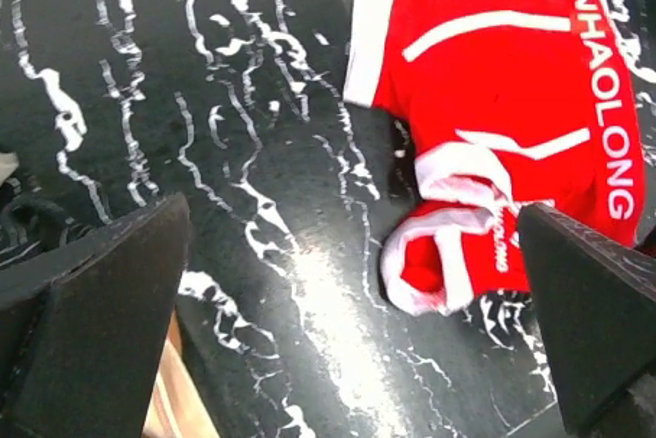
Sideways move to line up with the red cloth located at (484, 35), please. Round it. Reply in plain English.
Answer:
In the left-right direction, the red cloth located at (484, 35) is displaced from the claw by 8 cm right.
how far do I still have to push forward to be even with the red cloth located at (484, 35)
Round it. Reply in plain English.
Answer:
The forward offset of the red cloth located at (484, 35) from the gripper's fingertips along the gripper's pointing direction is 23 cm.
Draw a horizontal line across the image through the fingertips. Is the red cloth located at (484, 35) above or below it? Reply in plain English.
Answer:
In the image, the red cloth located at (484, 35) is above the fingertips.
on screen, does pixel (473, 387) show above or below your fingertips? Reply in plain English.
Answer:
Pixel (473, 387) appears below the fingertips in the shot.
